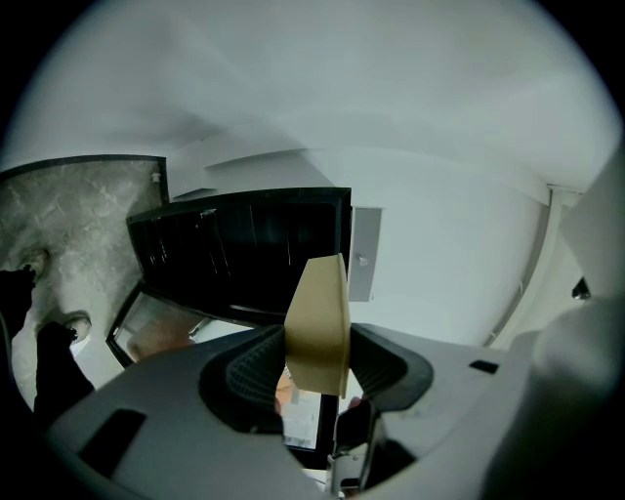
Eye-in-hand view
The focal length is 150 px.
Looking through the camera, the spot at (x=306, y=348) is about 8.7cm away.
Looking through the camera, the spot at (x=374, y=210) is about 30.5cm away.
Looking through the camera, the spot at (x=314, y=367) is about 8.5cm away.
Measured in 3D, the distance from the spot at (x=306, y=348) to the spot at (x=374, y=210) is 30.1cm.
